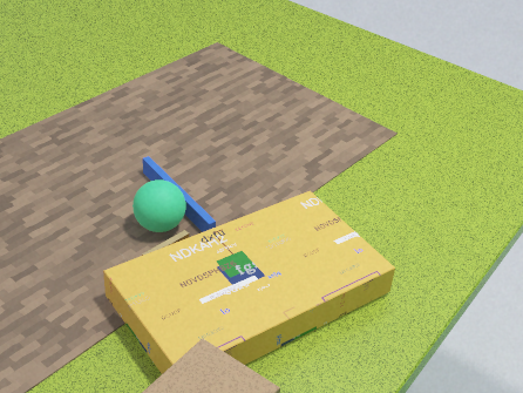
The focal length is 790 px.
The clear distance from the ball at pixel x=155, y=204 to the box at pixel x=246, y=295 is 4 centimetres.
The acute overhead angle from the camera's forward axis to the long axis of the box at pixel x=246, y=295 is 53°.
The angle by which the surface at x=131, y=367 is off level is 0°.
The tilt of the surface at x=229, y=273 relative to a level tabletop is 0°.
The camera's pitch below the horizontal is 39°.
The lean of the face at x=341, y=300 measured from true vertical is 1°.
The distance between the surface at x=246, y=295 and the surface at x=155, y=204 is 15 centimetres.
